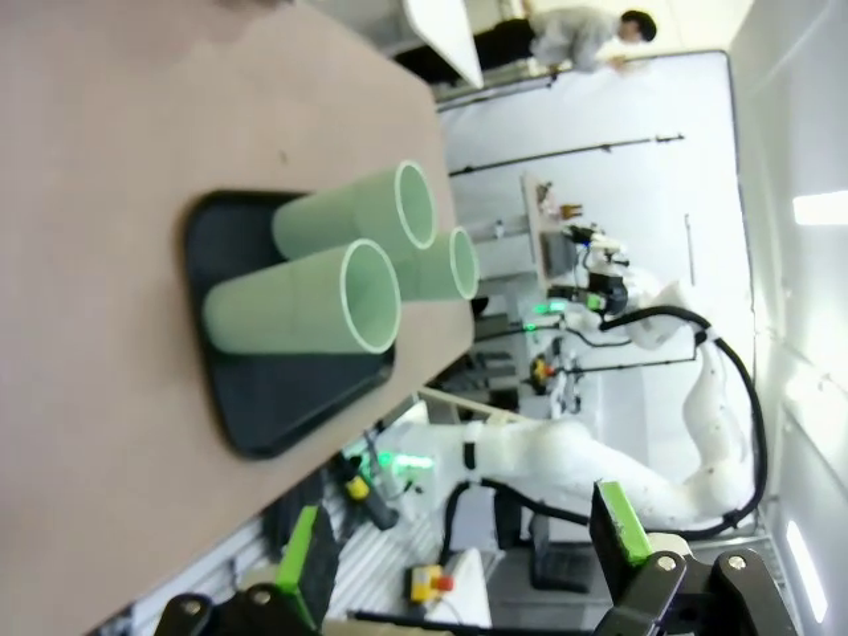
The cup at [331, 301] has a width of 7.4 cm.
